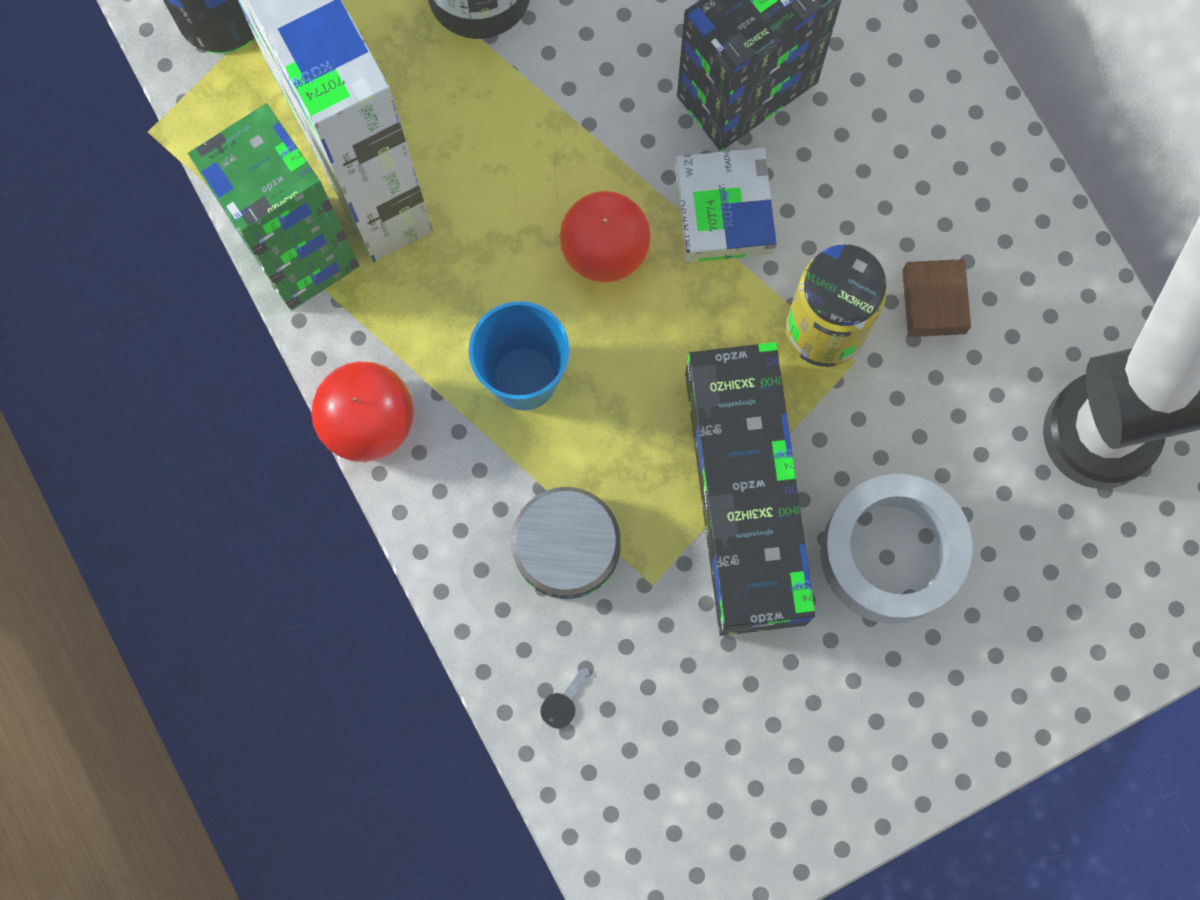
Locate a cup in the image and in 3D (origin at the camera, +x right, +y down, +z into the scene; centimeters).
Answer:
(519, 353), at (-6.5, -7.8, 149.2)

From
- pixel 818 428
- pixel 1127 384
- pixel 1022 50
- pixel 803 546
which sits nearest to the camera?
pixel 1127 384

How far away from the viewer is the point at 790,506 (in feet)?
4.59

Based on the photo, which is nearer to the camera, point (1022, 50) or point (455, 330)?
point (455, 330)

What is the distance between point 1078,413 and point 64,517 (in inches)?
46.03

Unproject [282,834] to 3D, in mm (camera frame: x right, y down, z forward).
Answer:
(-345, 418, 2012)

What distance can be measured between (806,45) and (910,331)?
0.793 feet

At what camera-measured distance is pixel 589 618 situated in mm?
1455

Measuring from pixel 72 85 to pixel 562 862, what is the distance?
4.002 ft

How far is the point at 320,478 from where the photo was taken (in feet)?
6.85

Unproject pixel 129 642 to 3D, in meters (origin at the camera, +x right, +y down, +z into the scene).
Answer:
(-0.522, 0.214, 2.053)

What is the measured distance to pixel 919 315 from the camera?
4.841 feet

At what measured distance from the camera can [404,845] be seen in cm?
200.9

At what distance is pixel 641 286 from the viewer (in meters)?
1.51

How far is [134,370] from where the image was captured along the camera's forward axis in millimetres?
2113

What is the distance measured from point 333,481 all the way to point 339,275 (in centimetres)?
62.1

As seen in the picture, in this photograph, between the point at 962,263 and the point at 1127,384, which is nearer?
the point at 1127,384

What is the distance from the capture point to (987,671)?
1.45 meters
